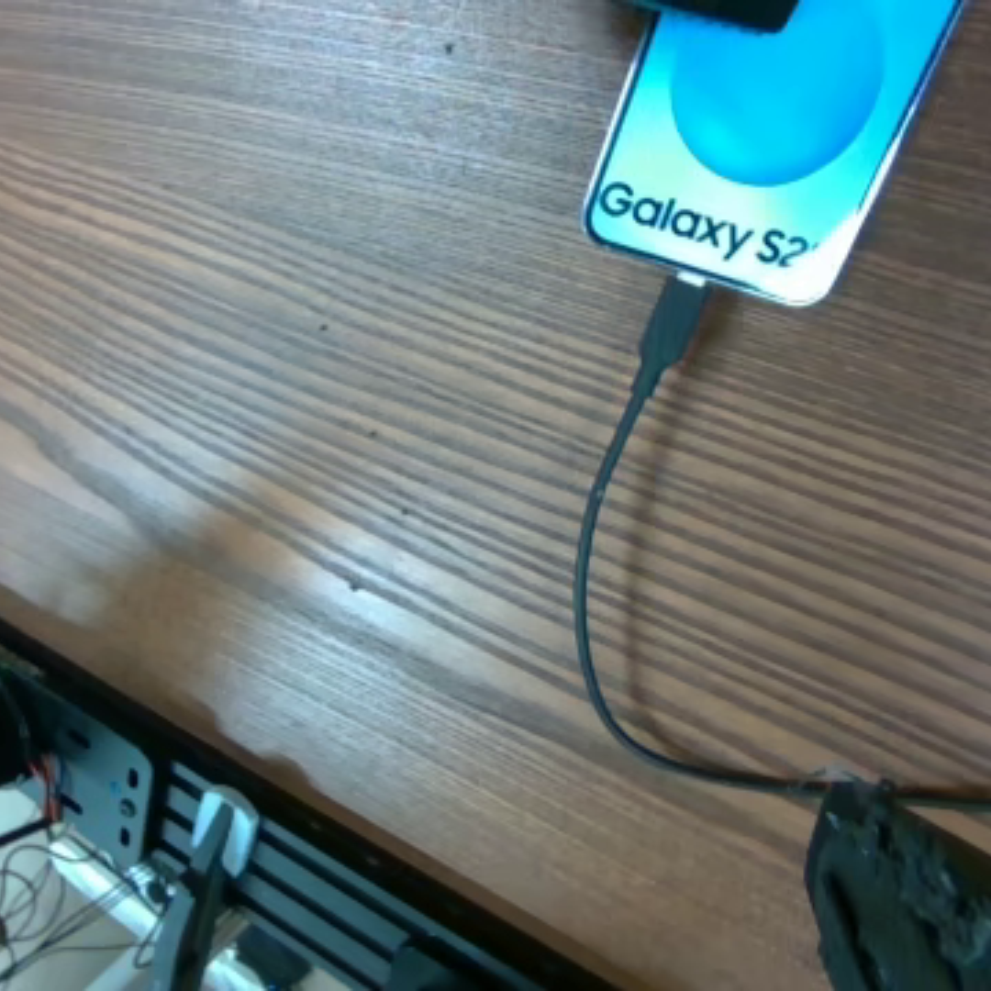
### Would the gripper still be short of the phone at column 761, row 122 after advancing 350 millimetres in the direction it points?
Nope.

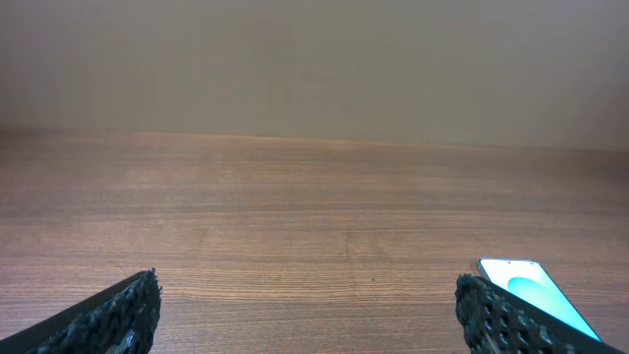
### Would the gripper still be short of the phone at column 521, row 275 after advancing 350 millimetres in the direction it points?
Nope.

